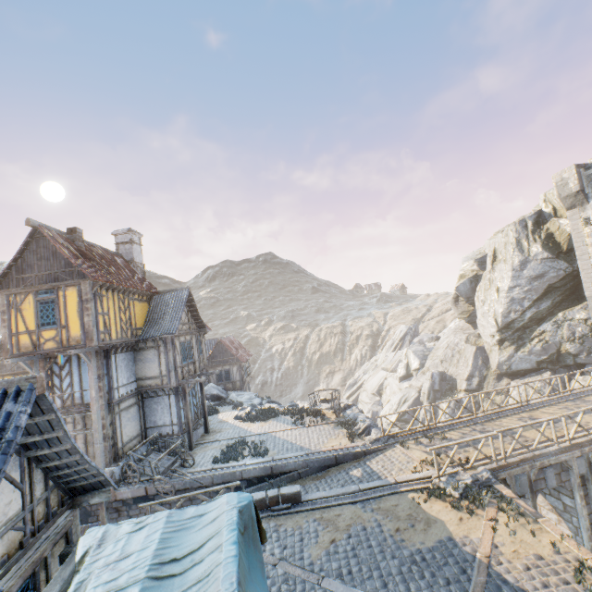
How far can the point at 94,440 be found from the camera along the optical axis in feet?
45.9

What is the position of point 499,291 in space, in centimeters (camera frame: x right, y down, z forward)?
(1969, -40, 2870)

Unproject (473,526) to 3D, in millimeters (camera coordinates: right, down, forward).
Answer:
(5227, 6810, 8734)

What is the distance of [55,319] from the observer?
44.4 feet

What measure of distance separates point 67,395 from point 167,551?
1363 cm

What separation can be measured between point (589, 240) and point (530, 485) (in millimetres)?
18734

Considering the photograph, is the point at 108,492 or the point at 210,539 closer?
the point at 210,539

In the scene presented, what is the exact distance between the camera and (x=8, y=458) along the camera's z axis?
13.1ft

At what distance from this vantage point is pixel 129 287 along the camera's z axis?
53.7 feet

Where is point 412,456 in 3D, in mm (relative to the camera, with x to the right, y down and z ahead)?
(5141, 7108, 13109)

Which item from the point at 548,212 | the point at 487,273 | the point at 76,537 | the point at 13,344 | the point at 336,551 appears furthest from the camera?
the point at 487,273

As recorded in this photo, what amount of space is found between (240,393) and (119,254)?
1682 cm

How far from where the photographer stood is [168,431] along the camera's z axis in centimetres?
1780

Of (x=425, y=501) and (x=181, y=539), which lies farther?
(x=425, y=501)

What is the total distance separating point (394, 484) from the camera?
1122 cm

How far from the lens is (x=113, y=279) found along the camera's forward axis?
15.3m

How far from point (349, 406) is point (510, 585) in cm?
1388

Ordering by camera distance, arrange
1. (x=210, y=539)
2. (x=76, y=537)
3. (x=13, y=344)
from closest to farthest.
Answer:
(x=210, y=539)
(x=76, y=537)
(x=13, y=344)

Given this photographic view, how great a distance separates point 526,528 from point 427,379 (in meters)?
28.5

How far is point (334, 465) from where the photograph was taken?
47.2 ft

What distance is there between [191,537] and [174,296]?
15.9 meters

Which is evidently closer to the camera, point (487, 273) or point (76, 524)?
point (76, 524)

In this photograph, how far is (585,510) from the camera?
11.8m
